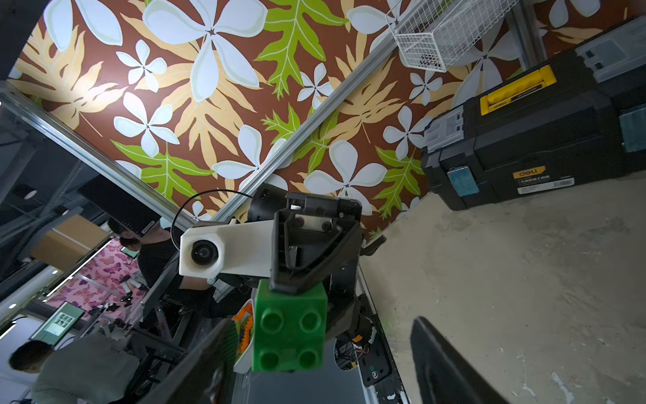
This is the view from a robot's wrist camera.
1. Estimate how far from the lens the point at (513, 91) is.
0.472 meters.
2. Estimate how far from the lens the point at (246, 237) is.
0.190 meters.
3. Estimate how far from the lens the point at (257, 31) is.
0.512 meters.
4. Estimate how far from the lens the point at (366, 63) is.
0.550 meters.
